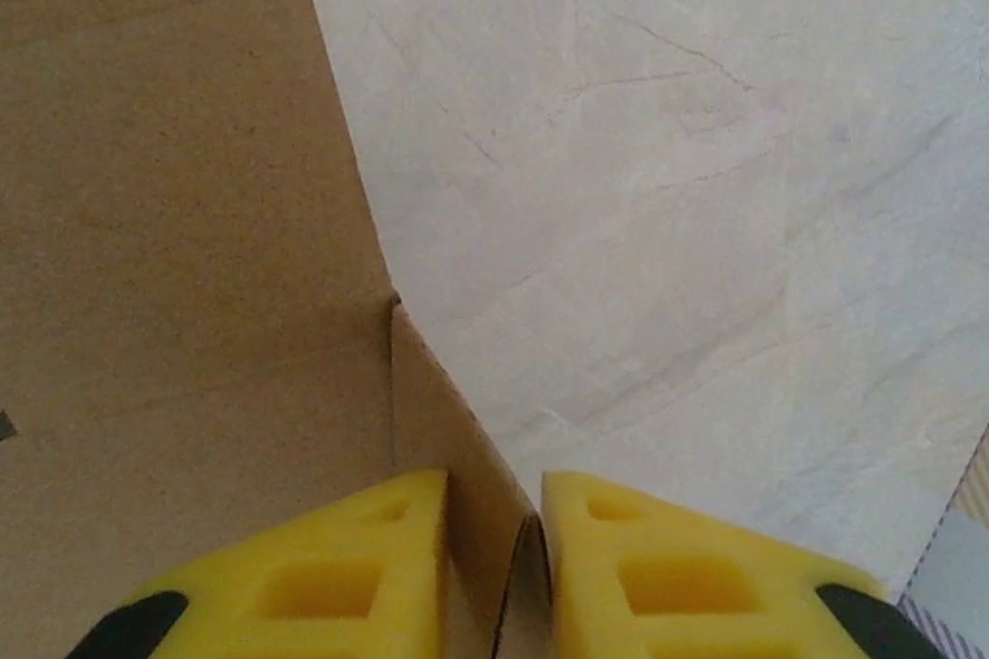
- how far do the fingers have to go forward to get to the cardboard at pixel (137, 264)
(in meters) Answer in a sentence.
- The fingertips would draw level with the cardboard at pixel (137, 264) after a forward move of 0.033 meters.
